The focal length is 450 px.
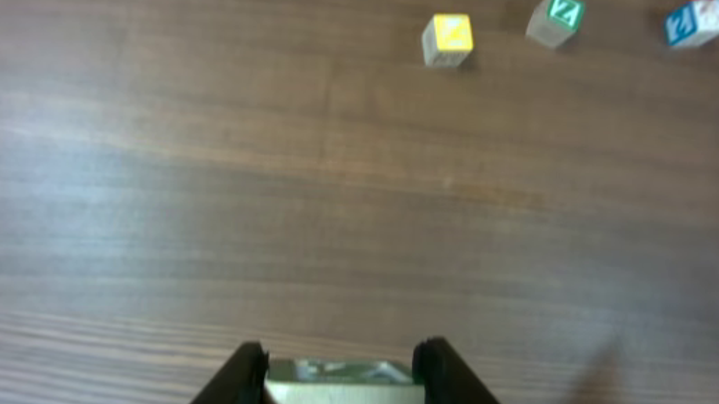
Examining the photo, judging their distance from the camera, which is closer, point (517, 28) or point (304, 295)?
point (304, 295)

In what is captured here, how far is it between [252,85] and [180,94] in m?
0.06

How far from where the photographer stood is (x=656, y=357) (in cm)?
37.8

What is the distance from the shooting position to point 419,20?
0.38 m

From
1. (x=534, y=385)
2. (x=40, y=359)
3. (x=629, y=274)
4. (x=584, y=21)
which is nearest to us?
(x=40, y=359)

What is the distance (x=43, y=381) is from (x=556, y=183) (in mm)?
420

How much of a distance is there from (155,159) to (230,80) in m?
0.08

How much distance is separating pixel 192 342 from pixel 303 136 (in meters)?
0.17

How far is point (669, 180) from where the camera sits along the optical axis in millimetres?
403

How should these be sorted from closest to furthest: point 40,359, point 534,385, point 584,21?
point 40,359 < point 534,385 < point 584,21

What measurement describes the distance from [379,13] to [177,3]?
163 millimetres

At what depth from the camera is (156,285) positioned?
32.2cm

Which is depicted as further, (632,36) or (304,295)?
(632,36)

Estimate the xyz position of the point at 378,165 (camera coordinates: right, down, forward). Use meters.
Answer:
(0.014, -0.029, 0.361)

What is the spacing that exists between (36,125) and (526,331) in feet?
1.34

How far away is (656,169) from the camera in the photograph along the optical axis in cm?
40.2

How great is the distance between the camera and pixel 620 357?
37.3 cm

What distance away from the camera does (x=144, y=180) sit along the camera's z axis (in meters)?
0.33

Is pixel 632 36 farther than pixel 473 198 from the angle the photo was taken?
Yes

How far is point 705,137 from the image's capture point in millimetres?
415

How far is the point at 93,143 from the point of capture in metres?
0.33

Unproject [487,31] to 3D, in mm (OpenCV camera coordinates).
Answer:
(111, -148, 393)

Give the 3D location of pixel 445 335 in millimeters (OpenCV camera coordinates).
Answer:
(67, 105, 352)
